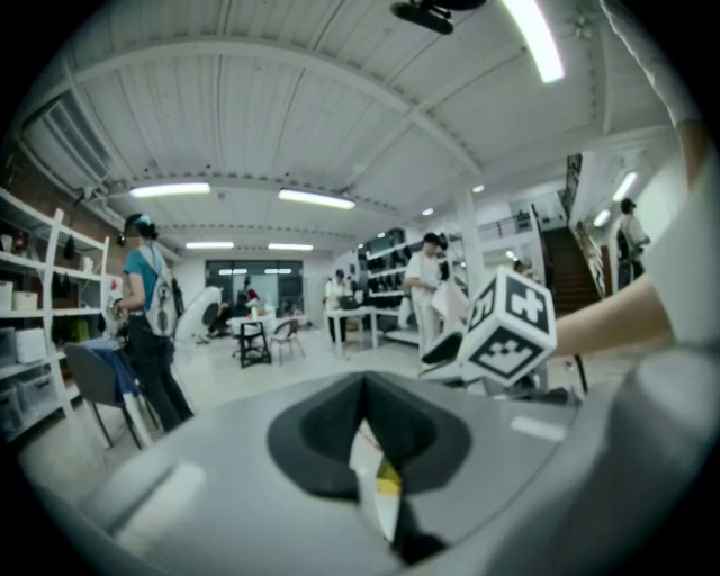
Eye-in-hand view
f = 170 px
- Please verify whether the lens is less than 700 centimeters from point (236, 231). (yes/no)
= Yes
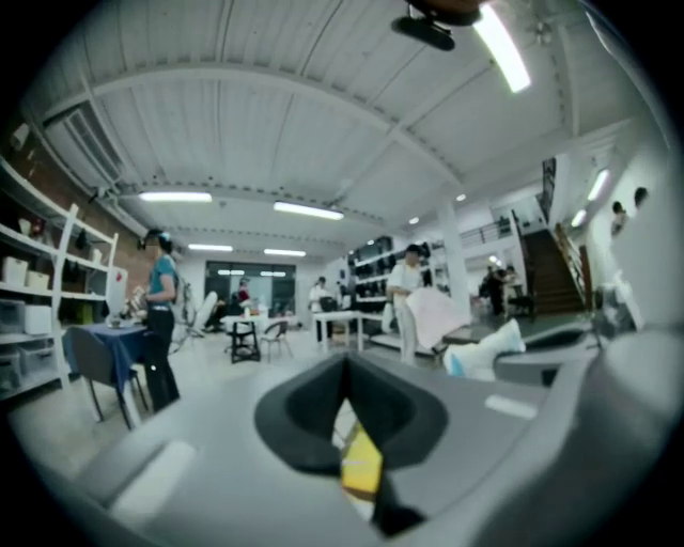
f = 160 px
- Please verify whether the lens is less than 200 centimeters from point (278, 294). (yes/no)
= No
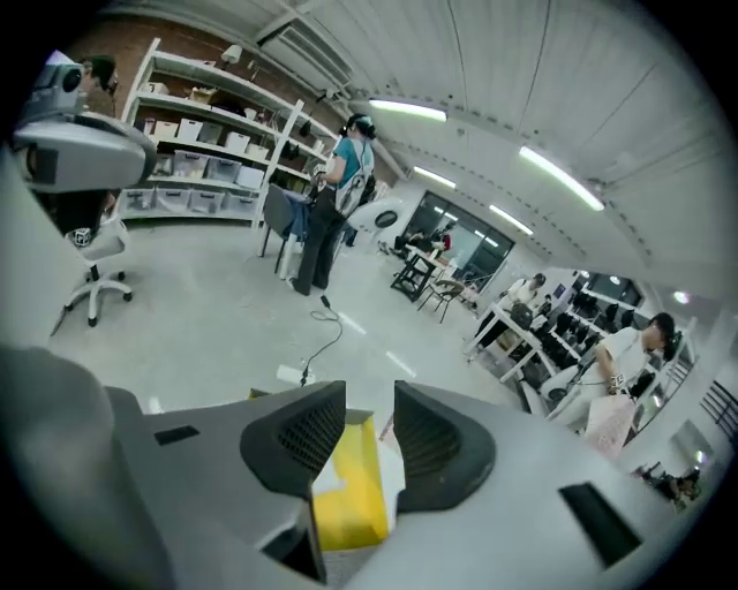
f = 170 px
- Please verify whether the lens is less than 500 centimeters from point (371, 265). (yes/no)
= Yes
